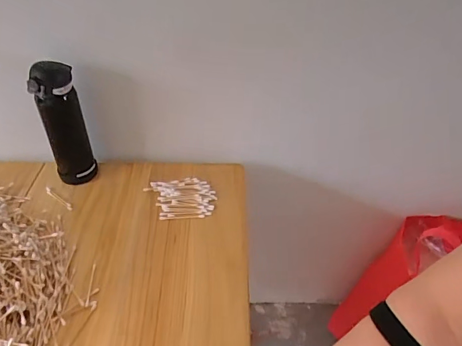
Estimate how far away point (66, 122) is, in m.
0.66
